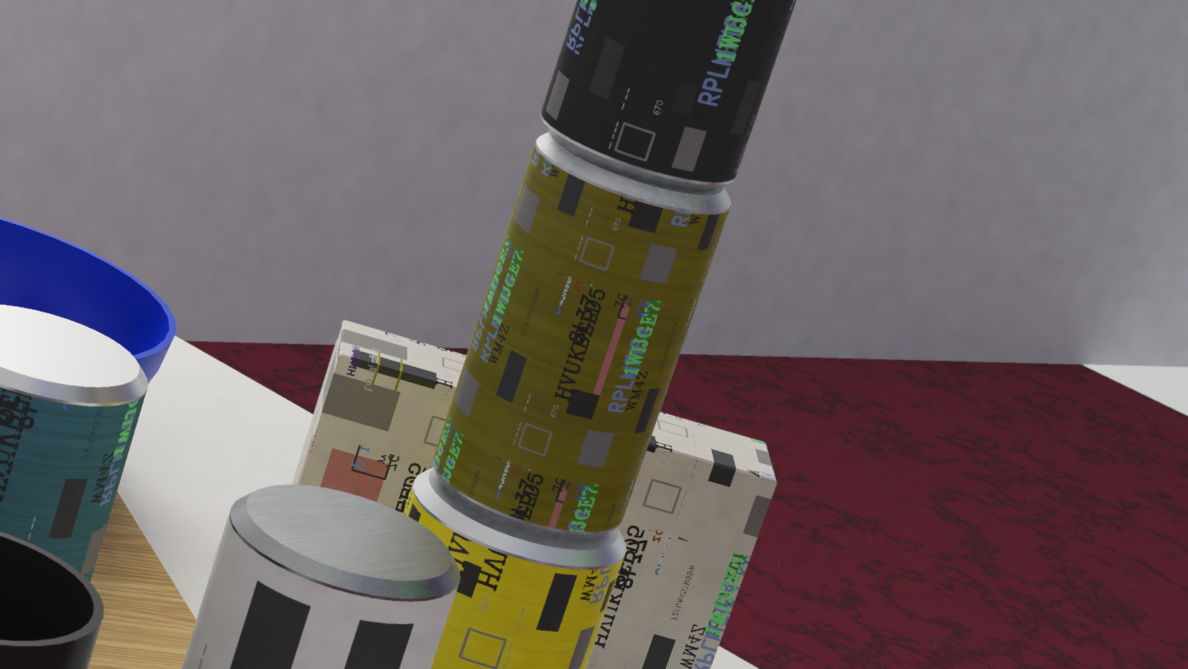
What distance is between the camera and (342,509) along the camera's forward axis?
100.6 cm

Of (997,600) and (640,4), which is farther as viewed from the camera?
(997,600)

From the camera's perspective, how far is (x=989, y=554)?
4.561 metres

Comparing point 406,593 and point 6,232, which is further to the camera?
point 6,232

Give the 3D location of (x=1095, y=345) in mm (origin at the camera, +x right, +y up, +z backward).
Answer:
(903, -19, -5777)

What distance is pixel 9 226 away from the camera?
1.325 m

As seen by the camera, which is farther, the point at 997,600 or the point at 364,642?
the point at 997,600

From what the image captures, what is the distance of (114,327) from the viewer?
4.285ft

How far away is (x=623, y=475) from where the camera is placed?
1.043 m

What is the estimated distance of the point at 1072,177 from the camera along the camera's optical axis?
5.512 meters

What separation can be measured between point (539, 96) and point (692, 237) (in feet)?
11.739

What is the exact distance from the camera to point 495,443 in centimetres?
103.1

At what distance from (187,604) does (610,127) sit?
0.288 metres

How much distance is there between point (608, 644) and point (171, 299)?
10.223ft

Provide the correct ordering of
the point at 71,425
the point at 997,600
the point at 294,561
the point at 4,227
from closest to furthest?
the point at 294,561, the point at 71,425, the point at 4,227, the point at 997,600

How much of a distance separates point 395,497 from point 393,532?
201 mm

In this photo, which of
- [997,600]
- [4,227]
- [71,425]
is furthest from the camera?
[997,600]

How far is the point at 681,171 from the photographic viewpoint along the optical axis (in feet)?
3.297

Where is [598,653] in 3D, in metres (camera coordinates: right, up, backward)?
(0.002, -0.122, -1.225)

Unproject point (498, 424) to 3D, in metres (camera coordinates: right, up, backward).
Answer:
(-0.031, -0.029, -1.030)

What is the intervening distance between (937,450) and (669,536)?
3.794 m

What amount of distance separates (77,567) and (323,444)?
158 mm

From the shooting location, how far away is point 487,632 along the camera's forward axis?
1.036 m
